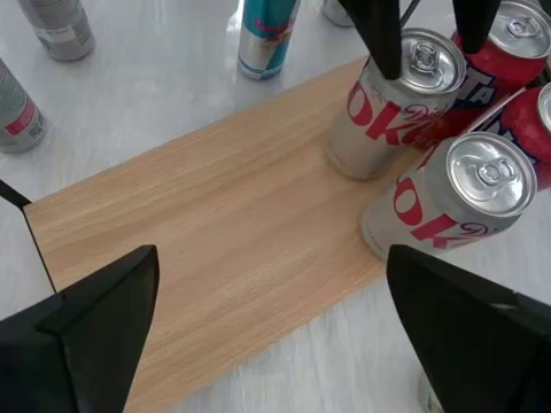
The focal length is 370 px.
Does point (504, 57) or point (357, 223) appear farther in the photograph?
point (357, 223)

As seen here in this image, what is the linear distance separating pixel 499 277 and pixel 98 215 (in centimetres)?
38.1

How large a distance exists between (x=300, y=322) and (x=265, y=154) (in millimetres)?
147

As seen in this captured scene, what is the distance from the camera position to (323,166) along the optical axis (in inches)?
13.52

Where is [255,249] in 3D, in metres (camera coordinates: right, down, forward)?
(-0.017, 0.035, 0.308)

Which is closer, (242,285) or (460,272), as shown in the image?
(460,272)

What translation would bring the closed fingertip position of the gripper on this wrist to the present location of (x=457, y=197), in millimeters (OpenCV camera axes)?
(103, -23, 112)

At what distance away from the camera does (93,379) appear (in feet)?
0.22

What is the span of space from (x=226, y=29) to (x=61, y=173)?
0.25 metres

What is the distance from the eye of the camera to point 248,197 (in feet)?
1.05

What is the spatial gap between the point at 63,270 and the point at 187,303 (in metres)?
0.10

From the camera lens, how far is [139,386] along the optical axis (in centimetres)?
26.1

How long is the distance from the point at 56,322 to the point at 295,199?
0.28m

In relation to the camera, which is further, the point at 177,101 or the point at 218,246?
the point at 177,101

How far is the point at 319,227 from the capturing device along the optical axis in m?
0.32

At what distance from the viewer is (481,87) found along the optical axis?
285mm

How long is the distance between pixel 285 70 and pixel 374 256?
23.5cm

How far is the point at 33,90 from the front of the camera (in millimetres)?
369

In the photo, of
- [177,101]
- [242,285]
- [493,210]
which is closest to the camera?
[493,210]

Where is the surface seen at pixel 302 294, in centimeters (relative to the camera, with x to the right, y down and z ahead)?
(2.1, 7.0, 30.2)

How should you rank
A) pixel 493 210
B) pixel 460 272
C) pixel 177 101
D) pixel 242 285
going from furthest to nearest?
pixel 177 101, pixel 242 285, pixel 493 210, pixel 460 272

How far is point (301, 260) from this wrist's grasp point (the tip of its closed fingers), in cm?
20.4

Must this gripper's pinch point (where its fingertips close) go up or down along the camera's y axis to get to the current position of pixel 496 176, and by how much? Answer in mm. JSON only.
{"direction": "up", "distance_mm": 36}

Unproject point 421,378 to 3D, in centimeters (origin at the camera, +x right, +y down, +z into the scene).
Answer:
(12.8, 15.2, 34.1)

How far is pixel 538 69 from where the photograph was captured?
0.28 m

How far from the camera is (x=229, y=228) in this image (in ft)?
1.01

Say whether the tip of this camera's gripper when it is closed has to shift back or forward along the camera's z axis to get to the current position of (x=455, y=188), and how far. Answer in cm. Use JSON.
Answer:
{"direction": "forward", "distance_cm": 11.2}
